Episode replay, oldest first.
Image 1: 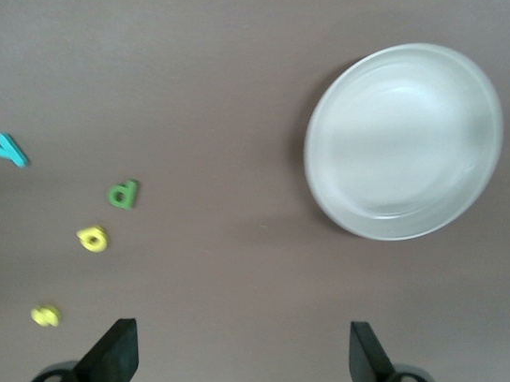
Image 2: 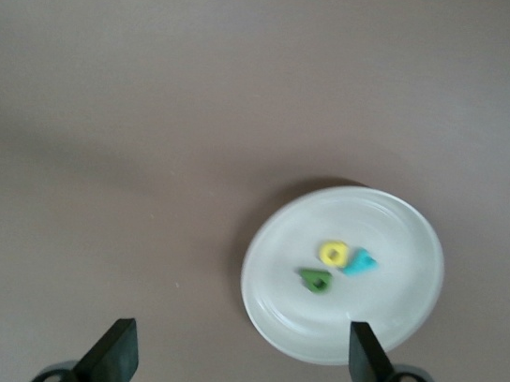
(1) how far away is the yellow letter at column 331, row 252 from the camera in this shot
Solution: 36.0 cm.
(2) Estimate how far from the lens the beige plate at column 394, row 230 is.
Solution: 35.1 cm.
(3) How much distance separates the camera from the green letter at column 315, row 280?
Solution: 36.6 cm.
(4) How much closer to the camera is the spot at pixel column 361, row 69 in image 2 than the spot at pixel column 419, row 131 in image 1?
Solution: 5.6 cm.
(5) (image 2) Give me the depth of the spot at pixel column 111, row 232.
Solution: 35.4 cm.
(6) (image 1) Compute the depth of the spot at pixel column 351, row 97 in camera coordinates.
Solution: 35.6 cm.
